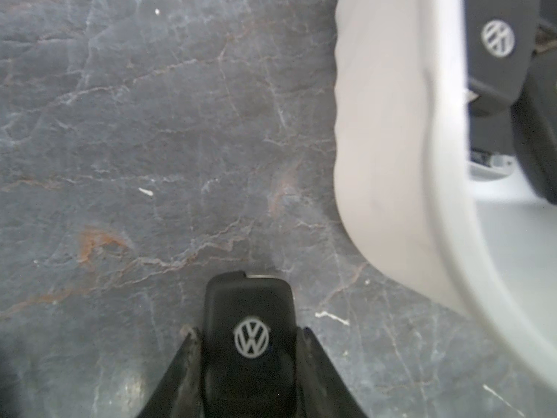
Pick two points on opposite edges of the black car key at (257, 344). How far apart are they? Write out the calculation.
Physical span ≈ 3.2 cm
Endpoints: (202, 344), (295, 344)
Span in pixels = 295 − 202 = 93 px
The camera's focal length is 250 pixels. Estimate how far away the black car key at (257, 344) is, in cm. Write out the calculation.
Depth = focal length × physical span / span in pixels = 250 × 3.2 / 93 = 8.6 cm
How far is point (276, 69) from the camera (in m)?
0.110
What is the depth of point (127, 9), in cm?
10.4
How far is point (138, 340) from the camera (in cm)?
9.6
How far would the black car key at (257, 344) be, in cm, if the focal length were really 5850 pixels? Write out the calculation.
Depth = focal length × physical span / span in pixels = 5850 × 3.2 / 93 = 201.3 cm
